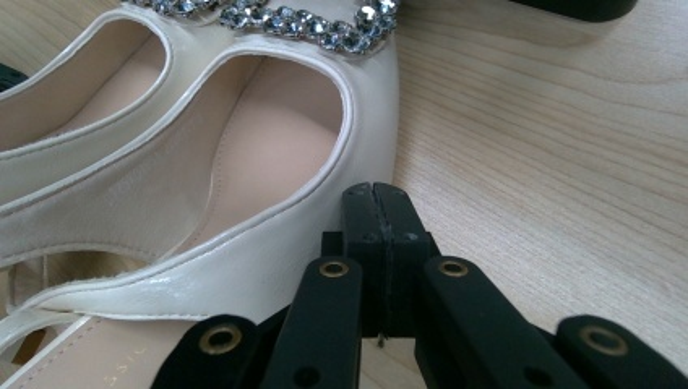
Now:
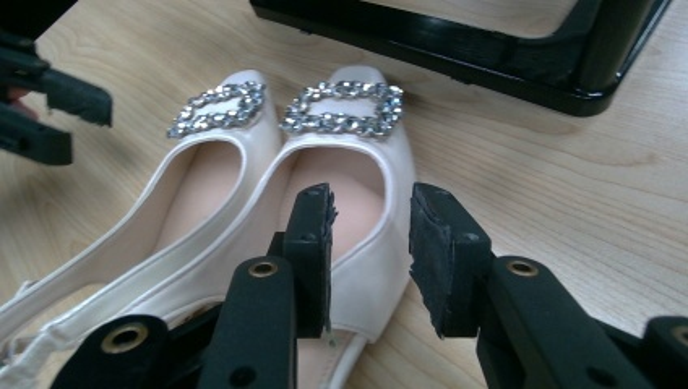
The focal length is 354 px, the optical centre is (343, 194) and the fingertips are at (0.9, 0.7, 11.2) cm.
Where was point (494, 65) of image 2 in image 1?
out of view
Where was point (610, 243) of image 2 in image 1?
[634, 185]
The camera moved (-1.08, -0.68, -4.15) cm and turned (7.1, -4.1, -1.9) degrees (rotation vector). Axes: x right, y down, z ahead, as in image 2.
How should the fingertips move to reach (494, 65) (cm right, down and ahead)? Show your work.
Same point in image 1: out of view, so can't triangulate
Depth ≈ 18.7 cm
Right of the camera = (x − centre x) × depth / focal length = (494 − 343) × 18.7 / 354 = 8.0 cm
Down from the camera = (y − centre y) × depth / focal length = (65 − 194) × 18.7 / 354 = -6.8 cm
From the fingertips = (right, down, depth) − fingertips = (8.0, -6.8, 18.7) − (0.9, 0.7, 11.2) = (7.1, -7.5, 7.5) cm
Between the fingers? no
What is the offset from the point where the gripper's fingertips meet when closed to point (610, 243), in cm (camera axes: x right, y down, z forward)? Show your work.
Same point in image 1: (634, 185)
Lens distortion: small
Corrected for the turn = (634, 185) rotated by (-7.1, 4.1, 1.9) degrees = (681, 241)
Disparity in x = 681 − 610 = 71 px
Pixels from centre = 681 − 343 = 338 px
Depth = (focal length × move right − pixels from centre × move ahead) / disparity = (354 × (-1.08) − 338 × (-4.15)) / 71 = (-382.32 − (-1402.7)) / 71 = 1020.38 / 71 = 14.4 cm
Right of the camera ≈ 11.0 cm
Down from the camera ≈ 2.1 cm
From the fingertips = (right, down, depth) − fingertips = (11.0, 2.1, 14.4) − (0.9, 0.7, 11.2) = (10.1, 1.4, 3.2) cm
Between the fingers? no
